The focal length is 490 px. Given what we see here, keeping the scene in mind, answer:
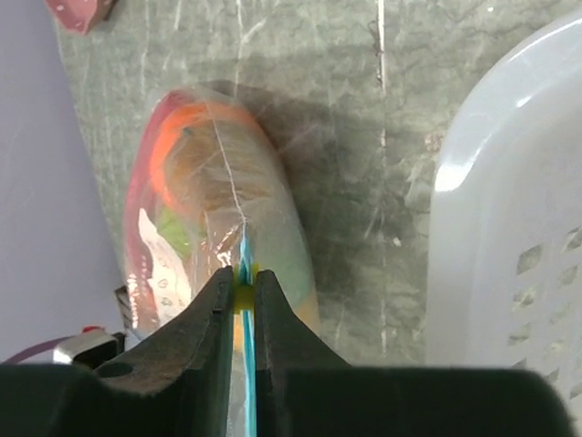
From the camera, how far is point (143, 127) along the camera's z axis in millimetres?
465

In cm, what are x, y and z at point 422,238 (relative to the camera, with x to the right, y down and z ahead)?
(6.6, 1.0, 24.9)

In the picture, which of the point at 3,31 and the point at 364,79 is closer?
the point at 364,79

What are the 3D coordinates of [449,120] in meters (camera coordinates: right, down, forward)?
(0.068, -0.042, 0.214)

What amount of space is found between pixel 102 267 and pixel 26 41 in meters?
0.334

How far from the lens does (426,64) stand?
0.698 ft

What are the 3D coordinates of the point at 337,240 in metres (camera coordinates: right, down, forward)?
(0.028, 0.013, 0.300)

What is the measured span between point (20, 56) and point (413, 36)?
0.557m

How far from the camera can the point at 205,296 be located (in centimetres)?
12.3

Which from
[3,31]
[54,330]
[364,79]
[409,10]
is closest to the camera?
[409,10]

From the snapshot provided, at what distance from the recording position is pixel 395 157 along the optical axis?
243 millimetres

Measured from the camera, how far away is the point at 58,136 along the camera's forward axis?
25.15 inches

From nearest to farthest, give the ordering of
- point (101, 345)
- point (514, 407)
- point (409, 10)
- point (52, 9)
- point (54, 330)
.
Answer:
point (514, 407) < point (409, 10) < point (101, 345) < point (52, 9) < point (54, 330)

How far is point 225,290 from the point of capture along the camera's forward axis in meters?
0.131

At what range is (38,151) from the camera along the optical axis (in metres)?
0.629

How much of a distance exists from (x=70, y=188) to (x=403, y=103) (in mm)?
572

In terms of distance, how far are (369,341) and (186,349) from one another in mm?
240

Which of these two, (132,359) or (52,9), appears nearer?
(132,359)

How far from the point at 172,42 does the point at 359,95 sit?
0.190 metres

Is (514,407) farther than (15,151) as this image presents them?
No

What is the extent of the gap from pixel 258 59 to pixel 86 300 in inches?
22.48

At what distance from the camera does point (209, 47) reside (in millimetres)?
333

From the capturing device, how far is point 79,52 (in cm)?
53.1
